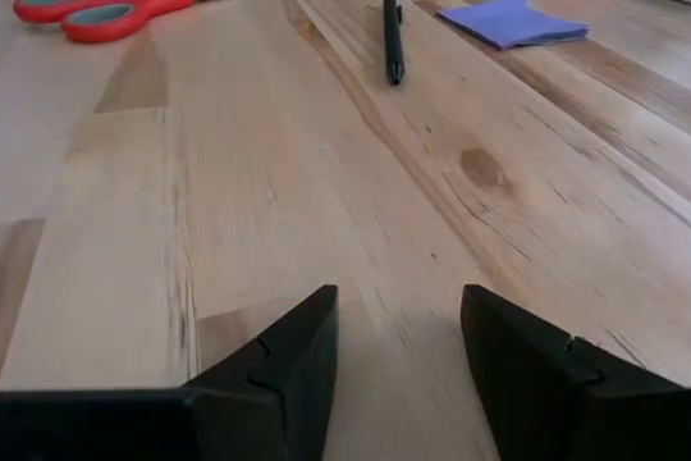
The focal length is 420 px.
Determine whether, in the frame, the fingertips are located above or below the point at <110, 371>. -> Above
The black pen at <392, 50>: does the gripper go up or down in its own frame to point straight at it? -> Up
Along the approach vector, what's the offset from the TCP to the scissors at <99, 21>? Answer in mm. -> 182mm
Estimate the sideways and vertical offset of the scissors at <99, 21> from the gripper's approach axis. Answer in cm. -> 17.4cm to the left, then 8.8cm up
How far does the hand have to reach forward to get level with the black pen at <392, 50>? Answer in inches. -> 6.2in
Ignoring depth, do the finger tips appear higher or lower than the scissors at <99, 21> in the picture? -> Lower
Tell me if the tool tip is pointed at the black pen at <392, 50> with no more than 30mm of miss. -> No
